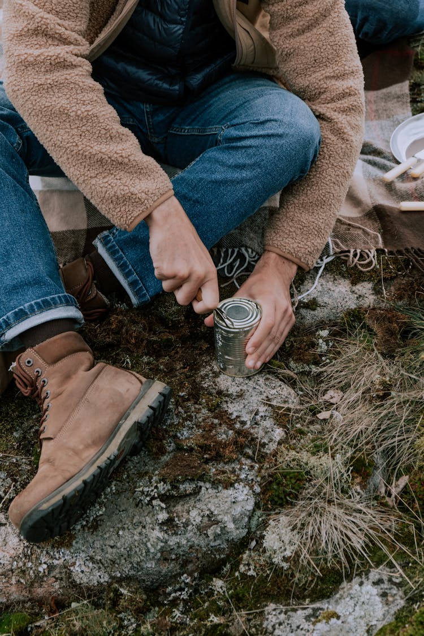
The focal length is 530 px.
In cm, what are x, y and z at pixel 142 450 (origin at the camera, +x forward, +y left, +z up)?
(199, 26, -49)

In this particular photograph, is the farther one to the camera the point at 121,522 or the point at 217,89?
the point at 217,89

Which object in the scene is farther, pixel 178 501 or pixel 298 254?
pixel 298 254

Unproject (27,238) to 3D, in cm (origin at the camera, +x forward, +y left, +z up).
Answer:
(197, 68, 29)

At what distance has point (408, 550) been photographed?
5.65 feet

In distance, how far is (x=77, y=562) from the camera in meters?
1.80

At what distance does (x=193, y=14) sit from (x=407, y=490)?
1962 mm

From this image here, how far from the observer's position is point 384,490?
1.89 meters

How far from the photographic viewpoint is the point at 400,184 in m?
3.08

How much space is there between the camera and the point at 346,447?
6.34 feet

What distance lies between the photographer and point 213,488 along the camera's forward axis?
1.89 metres

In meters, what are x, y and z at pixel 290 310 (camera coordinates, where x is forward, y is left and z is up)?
(2.28, -0.34, 0.03)

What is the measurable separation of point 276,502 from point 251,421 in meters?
0.33

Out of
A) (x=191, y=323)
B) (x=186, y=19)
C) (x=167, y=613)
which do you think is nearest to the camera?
(x=167, y=613)

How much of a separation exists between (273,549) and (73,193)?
6.38 ft

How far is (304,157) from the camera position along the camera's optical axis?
2176 mm

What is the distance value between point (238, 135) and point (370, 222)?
109 cm

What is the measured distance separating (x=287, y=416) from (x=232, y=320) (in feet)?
1.43

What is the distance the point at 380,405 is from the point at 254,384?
0.50 m

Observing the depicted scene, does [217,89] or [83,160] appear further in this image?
[217,89]

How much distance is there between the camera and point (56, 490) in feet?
5.26

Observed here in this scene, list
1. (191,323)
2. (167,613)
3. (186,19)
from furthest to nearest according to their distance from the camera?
(191,323) → (186,19) → (167,613)

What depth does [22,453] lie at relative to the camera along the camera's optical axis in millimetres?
2049
